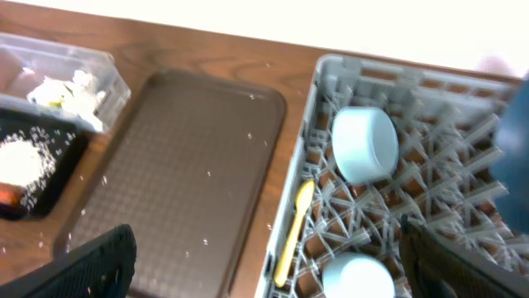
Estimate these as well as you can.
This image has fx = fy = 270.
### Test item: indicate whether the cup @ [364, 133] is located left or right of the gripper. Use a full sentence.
With the gripper as reference, the cup @ [364, 133] sits to the right.

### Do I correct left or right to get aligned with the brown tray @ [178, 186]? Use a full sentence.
Relative to the gripper, the brown tray @ [178, 186] is on the left.

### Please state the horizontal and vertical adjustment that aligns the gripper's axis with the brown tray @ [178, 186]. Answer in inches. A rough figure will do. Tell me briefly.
Shift 6 inches to the left and 7 inches down.

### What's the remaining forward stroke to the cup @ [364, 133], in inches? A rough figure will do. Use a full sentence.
Moving straight along its axis, the tool tip reaches the level of the cup @ [364, 133] after 10 inches.

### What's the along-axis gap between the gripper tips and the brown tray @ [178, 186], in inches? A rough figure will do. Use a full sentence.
Moving straight along its axis, the tool tip reaches the level of the brown tray @ [178, 186] after 13 inches.

